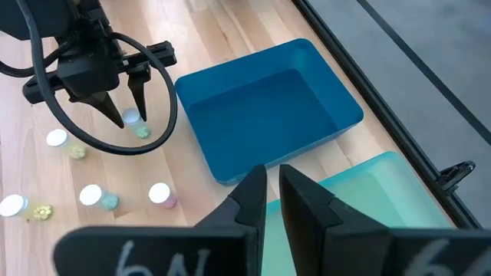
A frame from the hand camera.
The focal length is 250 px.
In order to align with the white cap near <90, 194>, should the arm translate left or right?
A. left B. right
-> A
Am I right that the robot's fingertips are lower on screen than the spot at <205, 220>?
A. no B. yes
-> A
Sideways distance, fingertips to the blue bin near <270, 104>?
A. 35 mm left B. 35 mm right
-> B
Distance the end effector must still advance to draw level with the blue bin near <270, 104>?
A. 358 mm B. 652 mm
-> A
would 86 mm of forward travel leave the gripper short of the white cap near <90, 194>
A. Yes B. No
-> A
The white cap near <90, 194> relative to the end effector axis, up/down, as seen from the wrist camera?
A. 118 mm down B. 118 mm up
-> A
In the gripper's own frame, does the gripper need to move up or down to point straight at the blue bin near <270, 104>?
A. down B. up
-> A
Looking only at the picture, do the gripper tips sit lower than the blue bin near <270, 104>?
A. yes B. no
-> A
